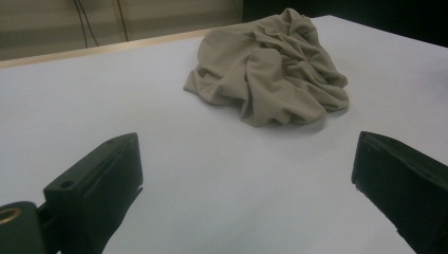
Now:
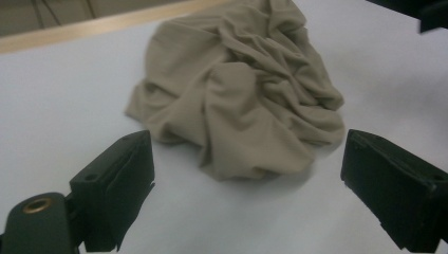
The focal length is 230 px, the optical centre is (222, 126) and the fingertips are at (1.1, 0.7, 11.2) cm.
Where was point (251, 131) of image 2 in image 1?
[279, 93]
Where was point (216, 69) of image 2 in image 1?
[254, 52]
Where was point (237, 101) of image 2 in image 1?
[269, 71]
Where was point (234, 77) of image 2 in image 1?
[267, 56]
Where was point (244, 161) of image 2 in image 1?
[276, 107]
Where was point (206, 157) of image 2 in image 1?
[247, 110]
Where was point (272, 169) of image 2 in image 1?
[296, 113]
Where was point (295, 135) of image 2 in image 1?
[311, 96]
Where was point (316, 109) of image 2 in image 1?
[326, 84]
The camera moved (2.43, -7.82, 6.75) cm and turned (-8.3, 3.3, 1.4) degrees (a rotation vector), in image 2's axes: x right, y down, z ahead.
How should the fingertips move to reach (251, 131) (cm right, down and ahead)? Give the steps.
Same point in image 1: (279, 93)
Lens distortion: small
With the camera's turn undone = (279, 93) rotated by (8.3, -3.3, -1.4) degrees = (265, 57)
Shift in y = 57 − 131 = -74 px
Pixels from centre = 57 − 126 = -69 px
Depth = (focal length × move down − pixels from centre × move ahead) ÷ shift = (230 × (-7.82) − (-69) × 6.75) ÷ (-74) = (-1798.6 − (-465.75)) ÷ (-74) = -1332.85 ÷ (-74) = 18.0 cm
Right of the camera = (x − centre x) × depth ÷ focal length = (251 − 222) × 18.0 ÷ 230 = 2.3 cm
Down from the camera = (y − centre y) × depth ÷ focal length = (131 − 126) × 18.0 ÷ 230 = 0.4 cm
From the fingertips = (right, down, depth) − fingertips = (2.3, 0.4, 18.0) − (1.1, 0.7, 11.2) = (1.2, -0.3, 6.8) cm
Between the fingers? no
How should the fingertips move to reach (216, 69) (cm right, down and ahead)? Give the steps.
Same point in image 1: (254, 52)
Lens distortion: small
With the camera's turn undone = (254, 52) rotated by (8.3, -3.3, -1.4) degrees = (240, 13)
Shift in y = 13 − 69 = -56 px
Pixels from centre = 13 − 126 = -113 px
Depth = (focal length × move down − pixels from centre × move ahead) ÷ shift = (230 × (-7.82) − (-113) × 6.75) ÷ (-56) = (-1798.6 − (-762.75)) ÷ (-56) = -1035.85 ÷ (-56) = 18.5 cm
Right of the camera = (x − centre x) × depth ÷ focal length = (216 − 222) × 18.5 ÷ 230 = -0.5 cm
Down from the camera = (y − centre y) × depth ÷ focal length = (69 − 126) × 18.5 ÷ 230 = -4.6 cm
From the fingertips = (right, down, depth) − fingertips = (-0.5, -4.6, 18.5) − (1.1, 0.7, 11.2) = (-1.6, -5.3, 7.3) cm
Between the fingers? no
